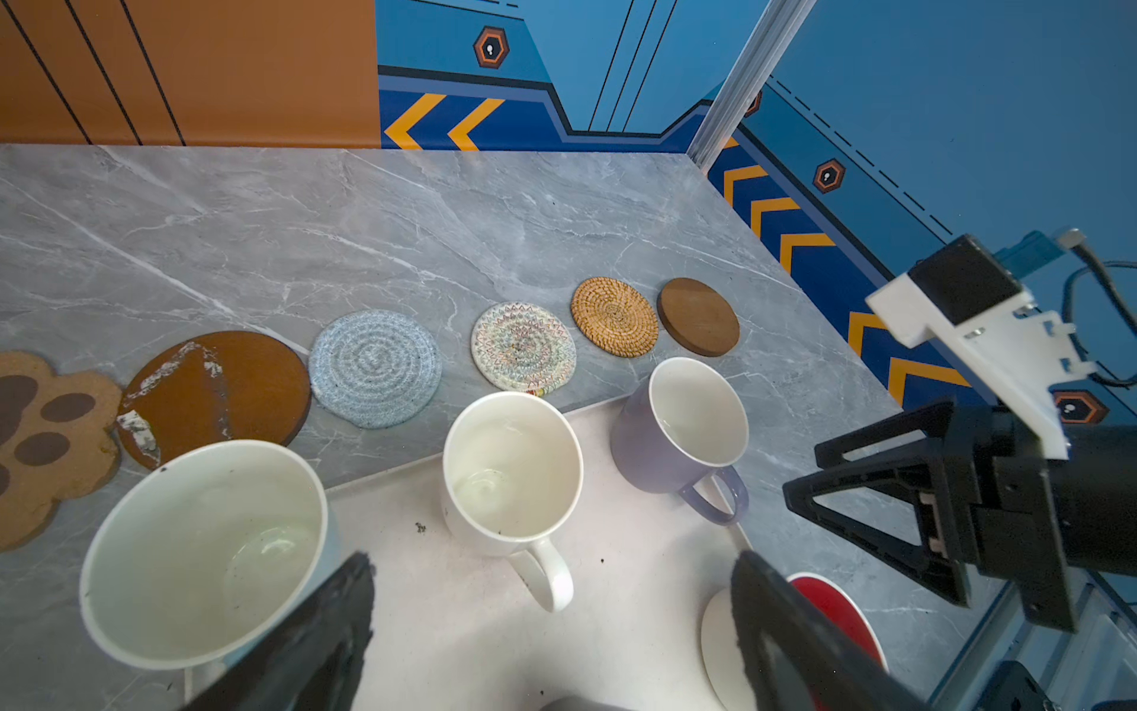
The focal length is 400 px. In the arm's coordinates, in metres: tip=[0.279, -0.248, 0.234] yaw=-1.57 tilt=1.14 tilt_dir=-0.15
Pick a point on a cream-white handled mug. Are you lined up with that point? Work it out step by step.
Cream-white handled mug: pixel (511, 468)
Where the gripper would land if it went straight down: (445, 640)
Offset right in the image ≈ 0.031 m
Offset up in the image ≈ 0.101 m
Image right, in the arm's axes = (cos(yaw), sin(yaw)) = (cos(-1.57), sin(-1.57)) = (0.001, -1.000)
Image up, in the arm's axes = (-sin(yaw), cos(yaw)) = (1.000, 0.001)
Move = offset right · image right + offset up · image up = 0.031 · (0.001, -1.000) + 0.101 · (1.000, 0.001) = (0.101, -0.031) m
Target = tip + move = (0.279, -0.248) + (0.101, -0.031) = (0.380, -0.279) m
Distance to move = √(0.101² + (-0.031)²) = 0.106 m
Lined up (within 0.02 m)? 0.106 ≥ 0.02, so no
